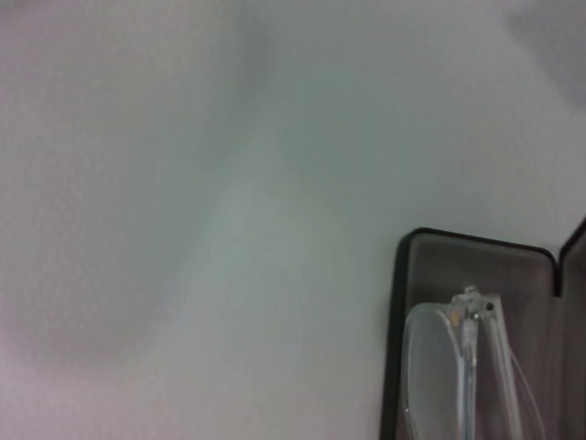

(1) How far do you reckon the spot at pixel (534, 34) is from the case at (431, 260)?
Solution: 5.7 inches
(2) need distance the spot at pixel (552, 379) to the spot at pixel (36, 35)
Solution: 11.5 inches
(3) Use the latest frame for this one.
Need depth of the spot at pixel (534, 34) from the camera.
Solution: 12.2 inches
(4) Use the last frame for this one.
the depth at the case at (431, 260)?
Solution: 10.7 inches
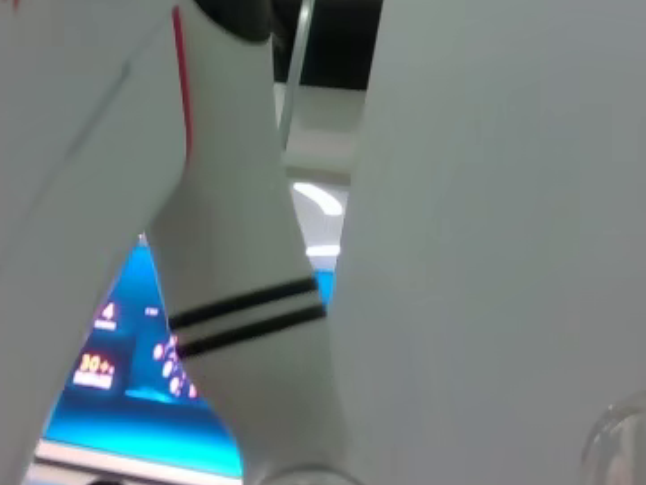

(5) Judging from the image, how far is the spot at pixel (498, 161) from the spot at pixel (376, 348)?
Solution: 6.8 inches
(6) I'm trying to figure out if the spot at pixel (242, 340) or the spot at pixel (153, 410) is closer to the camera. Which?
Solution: the spot at pixel (242, 340)
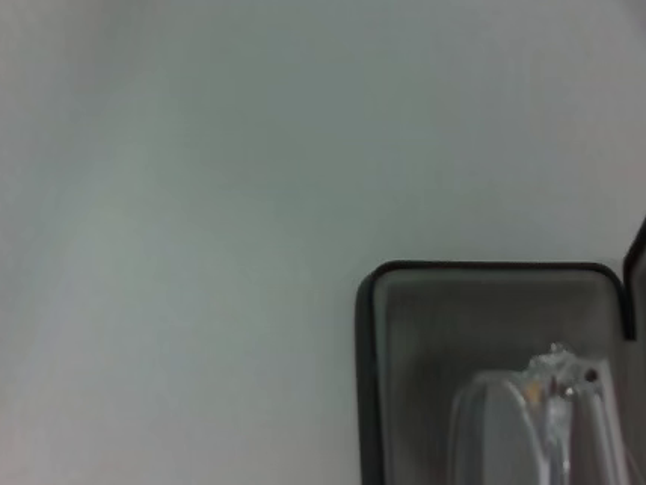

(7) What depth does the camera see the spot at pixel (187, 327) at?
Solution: 9.7 inches
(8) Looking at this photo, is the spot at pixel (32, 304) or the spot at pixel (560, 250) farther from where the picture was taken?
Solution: the spot at pixel (560, 250)
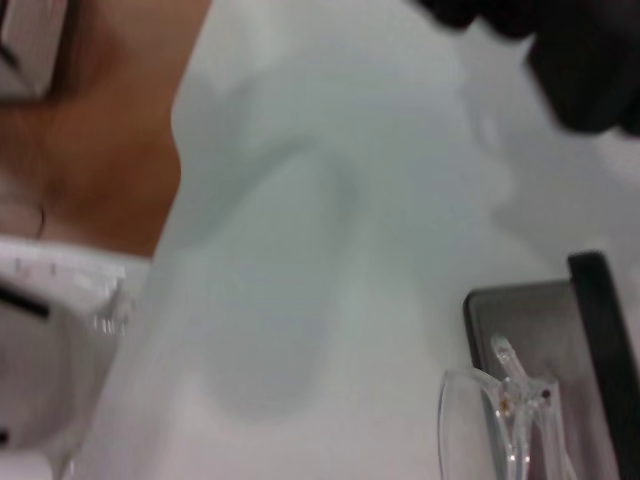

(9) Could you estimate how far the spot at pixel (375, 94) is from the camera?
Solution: 17.0 inches
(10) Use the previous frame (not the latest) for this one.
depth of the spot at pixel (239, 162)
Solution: 10.3 inches
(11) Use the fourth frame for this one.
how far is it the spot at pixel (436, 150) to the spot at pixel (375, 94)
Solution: 2.4 inches
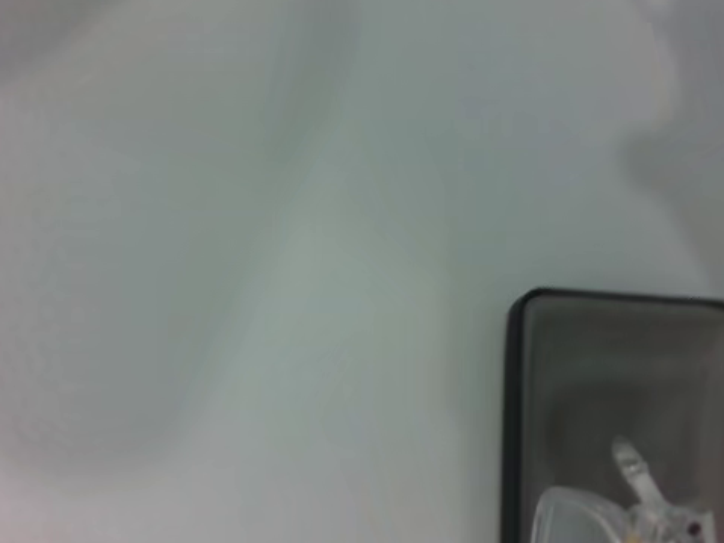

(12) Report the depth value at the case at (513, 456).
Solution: 10.8 inches
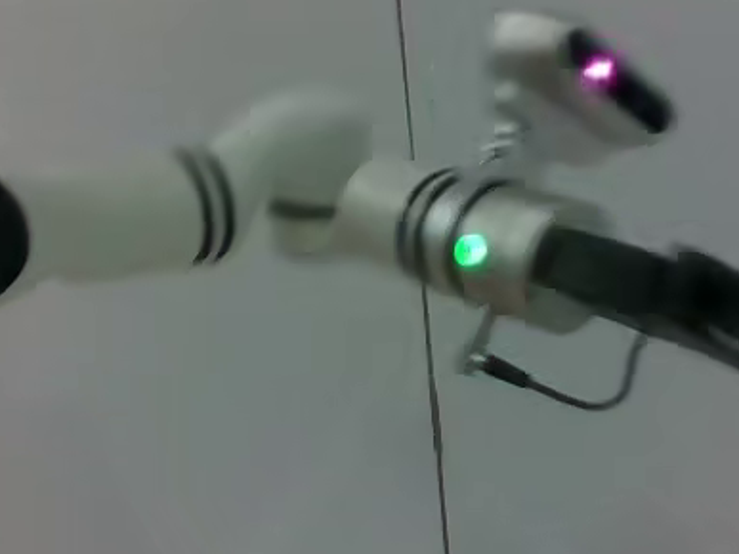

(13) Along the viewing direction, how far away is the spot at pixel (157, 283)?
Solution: 33.3 inches
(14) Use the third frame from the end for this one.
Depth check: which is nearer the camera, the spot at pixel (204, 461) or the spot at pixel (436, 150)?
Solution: the spot at pixel (204, 461)
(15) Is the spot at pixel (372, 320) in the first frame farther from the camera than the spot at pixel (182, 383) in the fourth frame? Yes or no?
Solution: no
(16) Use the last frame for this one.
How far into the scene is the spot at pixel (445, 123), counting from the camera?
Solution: 33.5 inches
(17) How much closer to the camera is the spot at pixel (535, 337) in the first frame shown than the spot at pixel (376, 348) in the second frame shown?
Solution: 22.3 inches
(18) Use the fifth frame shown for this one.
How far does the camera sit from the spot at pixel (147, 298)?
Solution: 10.9 inches
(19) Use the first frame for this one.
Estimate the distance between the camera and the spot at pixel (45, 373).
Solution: 9.0 inches
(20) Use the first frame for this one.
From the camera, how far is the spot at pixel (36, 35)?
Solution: 10.1 inches
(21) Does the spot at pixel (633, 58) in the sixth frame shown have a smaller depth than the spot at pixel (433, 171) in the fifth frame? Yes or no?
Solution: no
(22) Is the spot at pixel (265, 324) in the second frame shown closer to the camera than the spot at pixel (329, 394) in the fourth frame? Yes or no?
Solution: no
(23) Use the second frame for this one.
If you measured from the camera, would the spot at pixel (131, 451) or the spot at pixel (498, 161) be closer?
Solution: the spot at pixel (498, 161)
